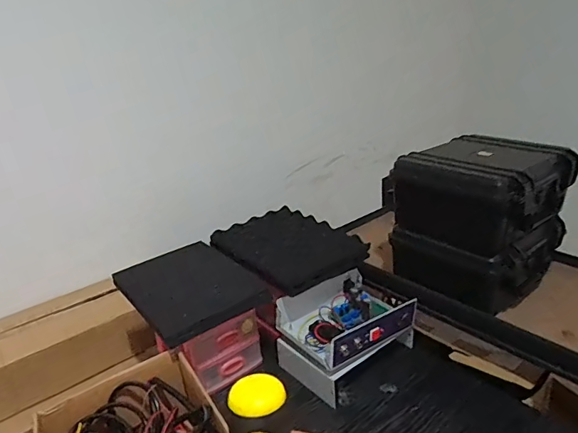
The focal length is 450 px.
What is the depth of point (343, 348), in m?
0.757
